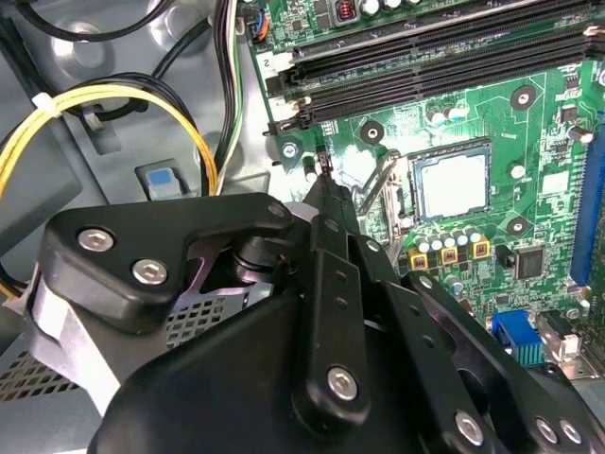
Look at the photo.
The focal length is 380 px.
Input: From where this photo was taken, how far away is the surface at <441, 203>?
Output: 20.5cm
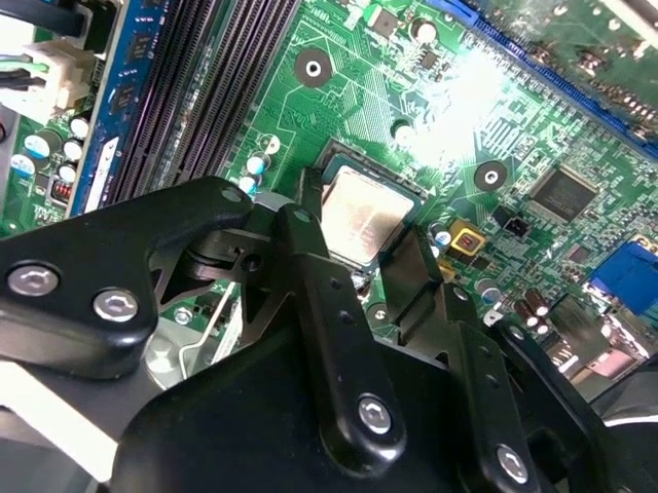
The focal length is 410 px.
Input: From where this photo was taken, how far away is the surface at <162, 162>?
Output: 14.5cm
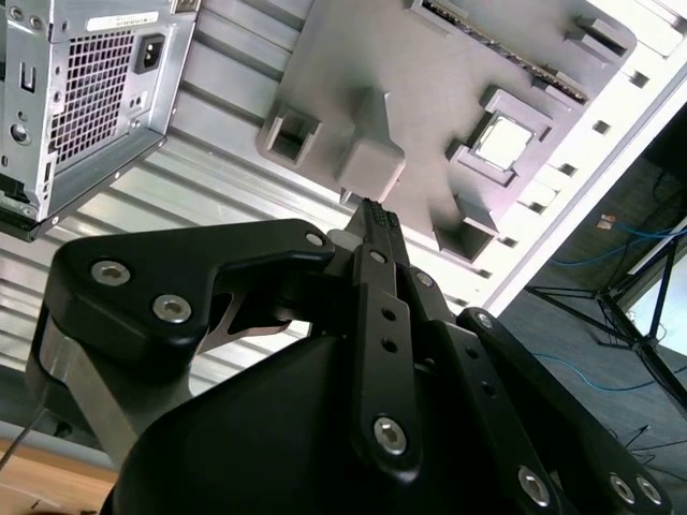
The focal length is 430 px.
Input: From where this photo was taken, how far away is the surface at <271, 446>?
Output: 6.1cm
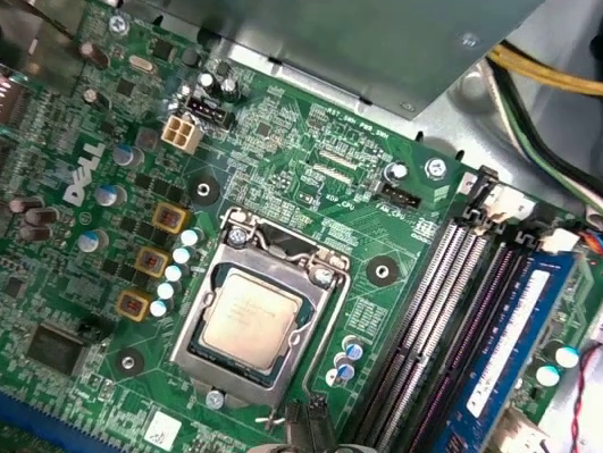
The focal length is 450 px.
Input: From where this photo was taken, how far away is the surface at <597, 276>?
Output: 17.3cm
